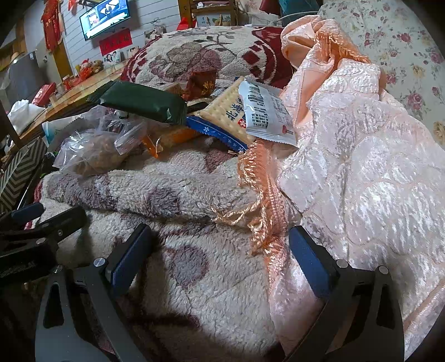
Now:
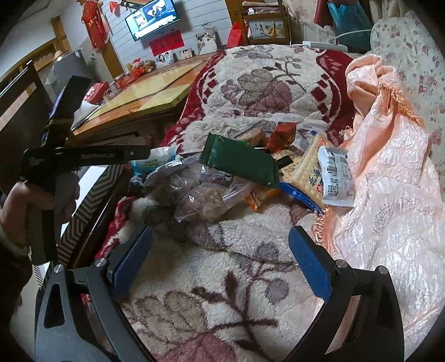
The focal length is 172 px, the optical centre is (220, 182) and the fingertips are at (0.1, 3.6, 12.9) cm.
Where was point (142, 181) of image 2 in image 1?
[52, 151]
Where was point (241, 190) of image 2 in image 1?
[134, 128]
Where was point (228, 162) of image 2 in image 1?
[119, 99]
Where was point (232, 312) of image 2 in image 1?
[121, 304]
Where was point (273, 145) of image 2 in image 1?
[188, 95]
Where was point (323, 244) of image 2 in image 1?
[259, 186]
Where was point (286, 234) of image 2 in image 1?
[196, 179]
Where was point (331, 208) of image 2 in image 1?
[263, 143]
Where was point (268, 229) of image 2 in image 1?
[171, 176]
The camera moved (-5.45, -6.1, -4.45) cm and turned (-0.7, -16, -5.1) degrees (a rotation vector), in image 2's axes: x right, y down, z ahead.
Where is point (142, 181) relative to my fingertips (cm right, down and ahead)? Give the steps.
Match in image 1: (52, 151)
Lens distortion: too large to triangulate
Depth by eye ≈ 25.0 cm
Right of the camera ≈ -12.4 cm
Down from the camera ≈ -0.1 cm
From the fingertips = (right, down, depth) − fingertips = (-12.4, -0.1, 25.0) − (0.1, 3.6, 12.9) = (-12.5, -3.7, 12.1) cm
Between the fingers? no
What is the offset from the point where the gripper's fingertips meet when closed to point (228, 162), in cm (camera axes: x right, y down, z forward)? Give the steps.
Match in image 1: (119, 99)
Lens distortion: too large to triangulate
Depth by eye ≈ 18.2 cm
Right of the camera = (x − centre x) × depth / focal length = (228 − 220) × 18.2 / 172 = 0.8 cm
Down from the camera = (y − centre y) × depth / focal length = (162 − 182) × 18.2 / 172 = -2.1 cm
From the fingertips = (right, down, depth) − fingertips = (0.8, -2.1, 18.2) − (0.1, 3.6, 12.9) = (0.7, -5.7, 5.3) cm
Between the fingers? no
